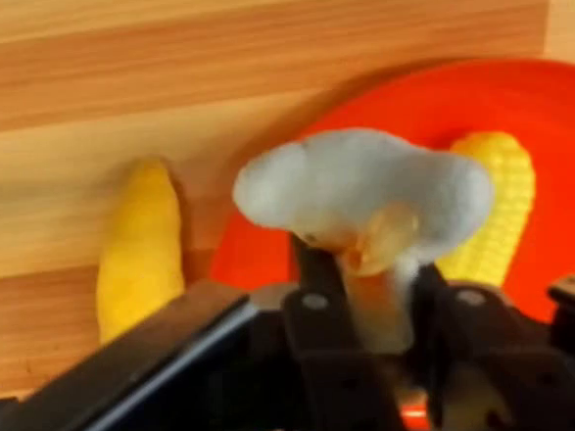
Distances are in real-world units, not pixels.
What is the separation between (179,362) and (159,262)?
0.465 ft

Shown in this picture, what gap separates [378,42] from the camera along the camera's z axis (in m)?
0.235

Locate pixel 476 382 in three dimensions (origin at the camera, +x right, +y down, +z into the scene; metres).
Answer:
(0.027, 0.024, 0.107)

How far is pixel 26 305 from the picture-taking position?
274mm

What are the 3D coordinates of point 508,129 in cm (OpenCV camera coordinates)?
(7.4, -2.9, 24.8)

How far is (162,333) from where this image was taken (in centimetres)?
11.5

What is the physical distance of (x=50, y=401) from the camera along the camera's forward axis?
0.099m

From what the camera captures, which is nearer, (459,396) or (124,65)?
(459,396)

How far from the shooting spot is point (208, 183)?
10.03 inches

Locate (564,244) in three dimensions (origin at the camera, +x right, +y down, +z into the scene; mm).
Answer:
(102, 10, 274)

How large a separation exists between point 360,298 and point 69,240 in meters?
0.150

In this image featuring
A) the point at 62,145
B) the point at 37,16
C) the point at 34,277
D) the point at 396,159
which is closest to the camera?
the point at 396,159

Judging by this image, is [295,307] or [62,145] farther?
[62,145]

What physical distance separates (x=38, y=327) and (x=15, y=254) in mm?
35

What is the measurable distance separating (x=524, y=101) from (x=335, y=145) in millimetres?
118

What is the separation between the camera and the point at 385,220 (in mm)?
146

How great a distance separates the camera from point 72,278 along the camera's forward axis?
26.9 centimetres

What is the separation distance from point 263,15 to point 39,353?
16.3 cm

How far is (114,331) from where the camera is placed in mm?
245

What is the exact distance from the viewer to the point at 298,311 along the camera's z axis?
0.126 meters

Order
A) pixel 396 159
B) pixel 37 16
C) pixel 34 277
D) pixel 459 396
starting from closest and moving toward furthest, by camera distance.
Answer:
pixel 459 396 → pixel 396 159 → pixel 37 16 → pixel 34 277

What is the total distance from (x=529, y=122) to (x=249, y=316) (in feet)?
0.528

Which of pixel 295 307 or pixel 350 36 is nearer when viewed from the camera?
pixel 295 307
